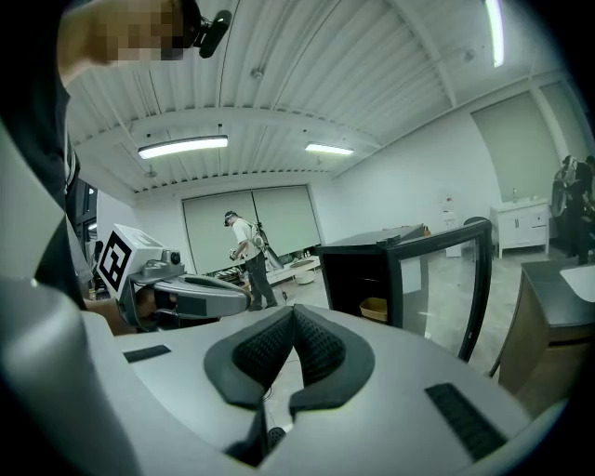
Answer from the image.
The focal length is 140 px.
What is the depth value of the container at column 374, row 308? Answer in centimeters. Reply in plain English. The container at column 374, row 308 lies at roughly 63 cm from the camera.
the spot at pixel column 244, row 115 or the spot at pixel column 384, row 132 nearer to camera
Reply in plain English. Between the spot at pixel column 384, row 132 and the spot at pixel column 244, row 115, the nearer to the camera turns out to be the spot at pixel column 244, row 115.
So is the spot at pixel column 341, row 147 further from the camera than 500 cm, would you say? Nope.
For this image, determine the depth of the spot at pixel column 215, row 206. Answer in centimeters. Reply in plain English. The spot at pixel column 215, row 206 appears at a camera distance of 319 cm.
